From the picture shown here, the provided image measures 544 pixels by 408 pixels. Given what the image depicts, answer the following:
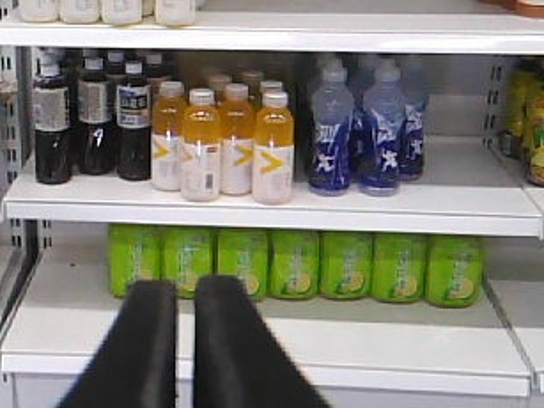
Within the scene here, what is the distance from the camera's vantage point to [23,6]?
1.320 metres

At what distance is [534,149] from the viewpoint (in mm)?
1564

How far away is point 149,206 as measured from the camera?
4.772ft

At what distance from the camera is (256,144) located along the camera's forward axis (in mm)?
1438

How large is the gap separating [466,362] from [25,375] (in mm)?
746

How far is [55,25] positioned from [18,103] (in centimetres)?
35.6

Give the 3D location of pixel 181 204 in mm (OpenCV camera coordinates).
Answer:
(-151, 2, 1459)

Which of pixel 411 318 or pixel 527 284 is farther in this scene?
pixel 527 284

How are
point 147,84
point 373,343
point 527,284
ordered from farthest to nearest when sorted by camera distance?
1. point 527,284
2. point 373,343
3. point 147,84

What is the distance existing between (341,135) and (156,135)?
1.010 feet

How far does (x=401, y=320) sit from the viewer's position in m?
1.648

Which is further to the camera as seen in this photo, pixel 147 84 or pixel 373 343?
pixel 373 343

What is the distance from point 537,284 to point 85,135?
3.010 feet

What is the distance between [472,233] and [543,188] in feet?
0.573

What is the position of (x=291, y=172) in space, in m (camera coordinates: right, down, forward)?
(0.031, -0.052, 1.473)

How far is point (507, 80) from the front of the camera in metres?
1.697

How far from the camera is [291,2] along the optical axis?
5.031 feet

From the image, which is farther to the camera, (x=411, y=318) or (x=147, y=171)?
(x=411, y=318)

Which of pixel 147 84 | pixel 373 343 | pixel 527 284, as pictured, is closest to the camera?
pixel 147 84

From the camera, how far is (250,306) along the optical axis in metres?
0.111

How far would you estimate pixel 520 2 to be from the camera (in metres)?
1.461

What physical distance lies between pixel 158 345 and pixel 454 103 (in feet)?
5.509

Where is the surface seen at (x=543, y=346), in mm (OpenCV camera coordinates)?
(461, 242, 1607)
